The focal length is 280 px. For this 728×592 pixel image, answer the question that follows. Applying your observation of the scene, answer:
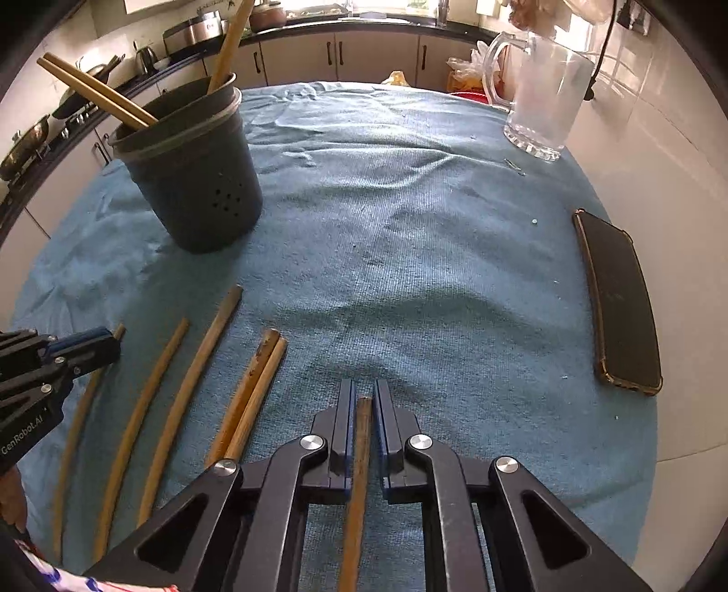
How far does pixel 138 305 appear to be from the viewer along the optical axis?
15.0 centimetres

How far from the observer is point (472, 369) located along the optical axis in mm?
133

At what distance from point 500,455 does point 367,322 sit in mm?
97

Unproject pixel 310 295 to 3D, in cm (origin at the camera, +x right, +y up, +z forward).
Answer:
(-2.7, 1.1, 15.2)

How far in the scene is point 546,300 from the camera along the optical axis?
0.151 meters

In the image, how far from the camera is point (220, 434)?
0.372ft

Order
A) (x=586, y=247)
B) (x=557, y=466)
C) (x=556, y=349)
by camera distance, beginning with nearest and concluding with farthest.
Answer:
(x=557, y=466) < (x=556, y=349) < (x=586, y=247)

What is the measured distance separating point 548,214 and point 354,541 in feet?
0.872

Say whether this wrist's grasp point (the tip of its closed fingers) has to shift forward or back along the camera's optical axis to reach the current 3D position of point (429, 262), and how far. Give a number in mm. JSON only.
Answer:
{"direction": "forward", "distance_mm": 33}

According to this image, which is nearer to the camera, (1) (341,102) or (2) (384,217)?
(2) (384,217)

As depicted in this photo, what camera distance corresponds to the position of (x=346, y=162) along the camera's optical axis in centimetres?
20.9

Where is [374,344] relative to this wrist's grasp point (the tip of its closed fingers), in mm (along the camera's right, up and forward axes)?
(7, 22, 10)

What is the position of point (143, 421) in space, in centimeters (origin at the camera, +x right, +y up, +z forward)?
(-12.4, -6.1, 11.6)

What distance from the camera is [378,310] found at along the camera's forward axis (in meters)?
0.148

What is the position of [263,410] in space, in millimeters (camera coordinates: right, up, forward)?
(-46, -46, 124)

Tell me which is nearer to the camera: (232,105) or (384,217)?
(232,105)

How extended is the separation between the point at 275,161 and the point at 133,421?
0.229 m

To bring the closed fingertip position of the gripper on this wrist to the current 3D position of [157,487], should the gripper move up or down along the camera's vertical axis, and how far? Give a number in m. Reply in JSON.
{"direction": "down", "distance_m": 0.057}

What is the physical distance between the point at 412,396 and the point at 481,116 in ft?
1.197

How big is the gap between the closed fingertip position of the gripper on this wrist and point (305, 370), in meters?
0.030

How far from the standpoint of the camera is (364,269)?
0.160 m

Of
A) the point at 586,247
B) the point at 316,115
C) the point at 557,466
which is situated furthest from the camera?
the point at 316,115

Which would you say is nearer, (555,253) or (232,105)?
(232,105)

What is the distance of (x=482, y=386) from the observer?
0.421 feet

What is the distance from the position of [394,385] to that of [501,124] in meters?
0.360

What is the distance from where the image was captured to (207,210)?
5.52 inches

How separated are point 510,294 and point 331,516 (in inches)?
6.09
